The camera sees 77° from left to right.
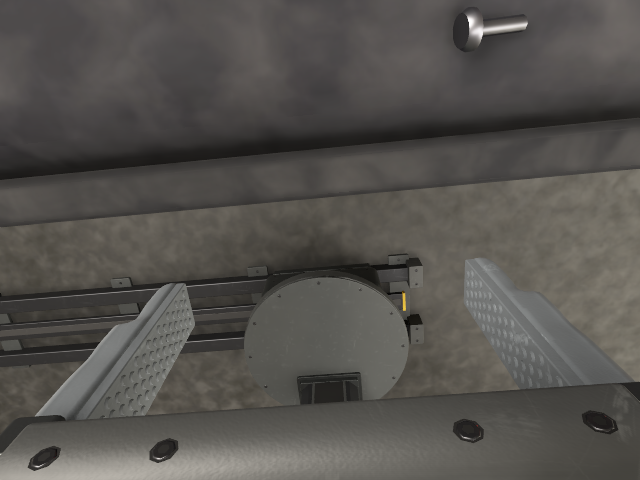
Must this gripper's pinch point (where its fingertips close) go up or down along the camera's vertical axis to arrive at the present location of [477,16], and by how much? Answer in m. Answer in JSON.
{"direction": "up", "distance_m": 0.127}

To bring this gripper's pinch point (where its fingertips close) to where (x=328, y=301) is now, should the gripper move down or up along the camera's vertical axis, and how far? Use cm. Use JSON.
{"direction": "down", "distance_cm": 12.6}

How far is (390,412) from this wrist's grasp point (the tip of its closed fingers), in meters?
0.093

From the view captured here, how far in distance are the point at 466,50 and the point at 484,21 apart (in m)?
0.015

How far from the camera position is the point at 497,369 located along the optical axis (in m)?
1.311

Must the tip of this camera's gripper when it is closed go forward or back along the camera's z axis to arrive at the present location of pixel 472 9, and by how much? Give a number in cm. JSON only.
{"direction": "forward", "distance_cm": 2.9}

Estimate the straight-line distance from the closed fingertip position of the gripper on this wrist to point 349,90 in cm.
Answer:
12.0

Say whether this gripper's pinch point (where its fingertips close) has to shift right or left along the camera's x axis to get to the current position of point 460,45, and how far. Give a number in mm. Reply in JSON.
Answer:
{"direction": "right", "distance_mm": 69}

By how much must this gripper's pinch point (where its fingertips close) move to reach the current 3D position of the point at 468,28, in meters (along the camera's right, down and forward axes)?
(0.069, -0.123, 0.030)

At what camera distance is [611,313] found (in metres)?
1.231

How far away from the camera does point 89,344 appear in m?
1.280

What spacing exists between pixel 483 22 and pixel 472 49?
13mm

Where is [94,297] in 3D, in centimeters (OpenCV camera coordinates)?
(-67.0, 17.1, 118.8)

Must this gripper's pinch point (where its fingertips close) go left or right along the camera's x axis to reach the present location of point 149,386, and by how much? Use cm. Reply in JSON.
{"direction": "left", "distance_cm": 5.5}

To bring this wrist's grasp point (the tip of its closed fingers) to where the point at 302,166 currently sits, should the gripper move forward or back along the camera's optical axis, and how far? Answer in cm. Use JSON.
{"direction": "forward", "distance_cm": 7.1}

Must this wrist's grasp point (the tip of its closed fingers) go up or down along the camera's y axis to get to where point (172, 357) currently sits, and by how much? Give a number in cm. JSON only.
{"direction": "down", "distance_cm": 2.0}

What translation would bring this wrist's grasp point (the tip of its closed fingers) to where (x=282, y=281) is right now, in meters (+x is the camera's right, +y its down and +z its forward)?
(-0.094, 0.080, 0.812)

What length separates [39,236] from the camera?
1164 millimetres

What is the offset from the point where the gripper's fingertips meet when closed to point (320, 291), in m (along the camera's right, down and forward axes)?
(-0.001, 0.100, 0.784)

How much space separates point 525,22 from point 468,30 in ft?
0.108
